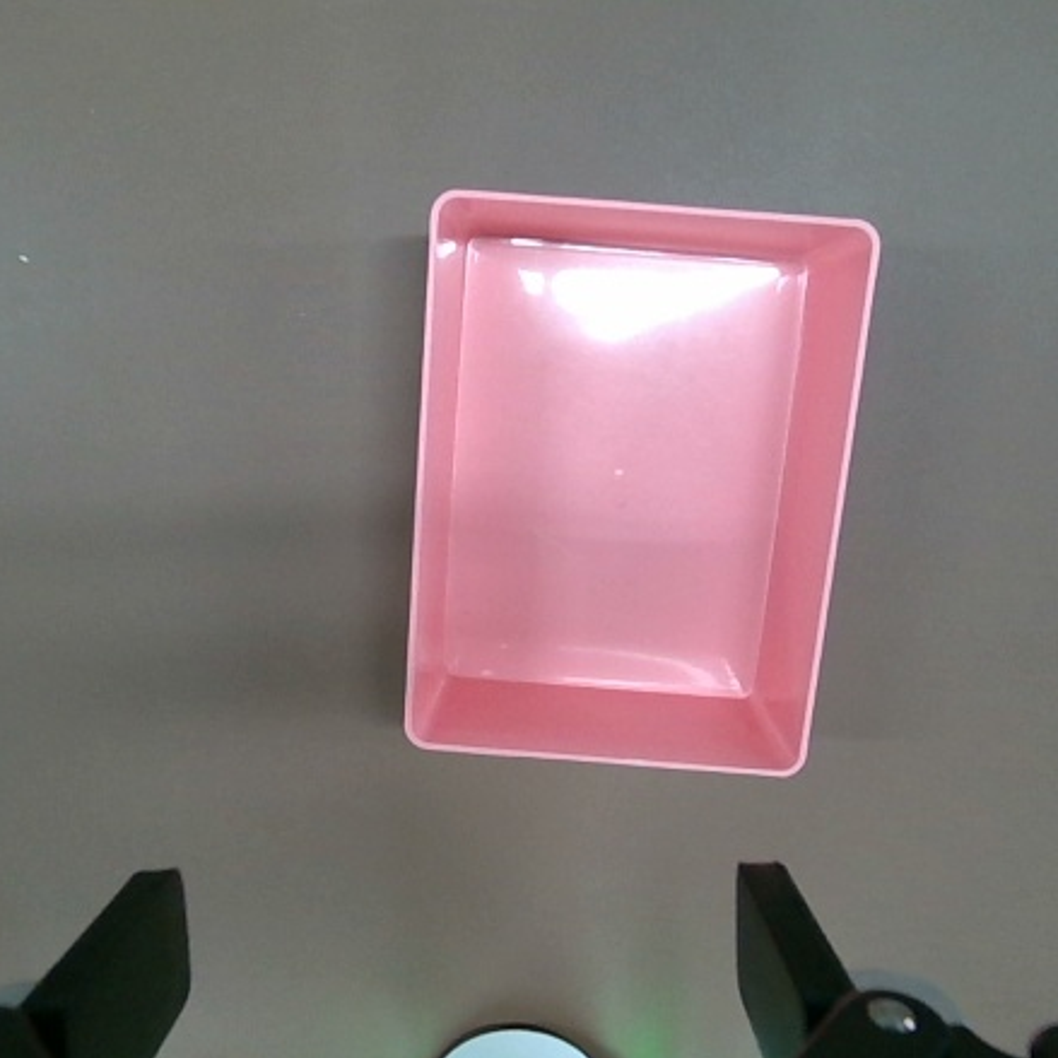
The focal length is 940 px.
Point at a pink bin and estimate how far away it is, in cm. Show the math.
Position in the image: (644, 367)
Edges: (615, 760), (657, 205)
Apparent size = √((657 - 615)² + (760 - 205)²) = 557 px
Physical size ≈ 32.4 cm
Distance from the camera = focal length · physical size / apparent size = 940 · 32.4 / 557 = 54.7 cm
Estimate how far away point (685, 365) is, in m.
0.606
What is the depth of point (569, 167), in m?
0.583
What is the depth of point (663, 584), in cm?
63.7
